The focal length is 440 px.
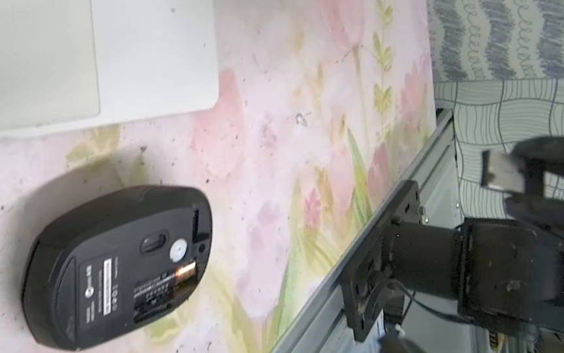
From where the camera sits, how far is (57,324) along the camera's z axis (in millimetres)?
161

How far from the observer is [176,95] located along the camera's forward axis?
22.2 centimetres

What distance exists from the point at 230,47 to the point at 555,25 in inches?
20.84

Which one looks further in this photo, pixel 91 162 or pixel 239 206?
pixel 239 206

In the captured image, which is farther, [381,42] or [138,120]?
[381,42]

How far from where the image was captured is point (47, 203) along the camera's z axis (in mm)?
175

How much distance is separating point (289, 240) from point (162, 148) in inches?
6.04

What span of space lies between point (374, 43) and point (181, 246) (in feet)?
1.13

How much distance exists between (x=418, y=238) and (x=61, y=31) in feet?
1.32

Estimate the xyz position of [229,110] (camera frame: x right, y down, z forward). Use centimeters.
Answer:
(-3.4, -4.0, 27.8)

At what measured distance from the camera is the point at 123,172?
0.687 ft

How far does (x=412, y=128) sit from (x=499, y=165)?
437 mm

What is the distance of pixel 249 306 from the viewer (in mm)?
315

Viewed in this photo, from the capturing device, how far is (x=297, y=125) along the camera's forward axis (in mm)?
354

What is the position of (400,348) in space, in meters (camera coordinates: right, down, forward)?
(0.023, 0.033, 0.106)

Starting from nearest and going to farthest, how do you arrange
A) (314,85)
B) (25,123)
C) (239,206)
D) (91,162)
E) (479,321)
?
(25,123) → (91,162) → (239,206) → (314,85) → (479,321)

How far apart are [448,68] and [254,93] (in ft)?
1.65

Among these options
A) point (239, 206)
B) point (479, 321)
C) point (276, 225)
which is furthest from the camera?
point (479, 321)

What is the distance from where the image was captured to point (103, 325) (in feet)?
0.59

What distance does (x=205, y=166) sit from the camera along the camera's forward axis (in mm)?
264

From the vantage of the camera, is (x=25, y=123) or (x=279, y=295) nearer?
(x=25, y=123)

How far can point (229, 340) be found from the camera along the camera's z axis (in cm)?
29.9

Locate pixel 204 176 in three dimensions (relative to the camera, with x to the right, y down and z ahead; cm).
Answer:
(-4.7, -0.1, 26.3)
